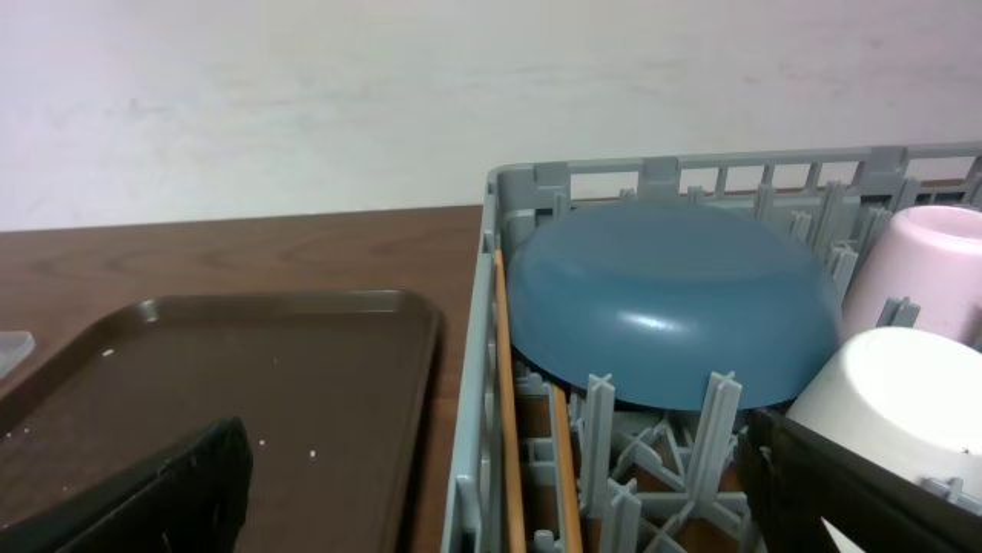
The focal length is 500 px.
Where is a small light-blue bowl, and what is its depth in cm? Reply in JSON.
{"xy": [666, 294], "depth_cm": 24.2}
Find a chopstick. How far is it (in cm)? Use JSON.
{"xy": [507, 378], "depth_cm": 26.0}
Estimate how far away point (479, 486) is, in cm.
18.2
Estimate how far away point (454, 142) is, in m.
0.58
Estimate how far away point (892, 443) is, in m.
0.17
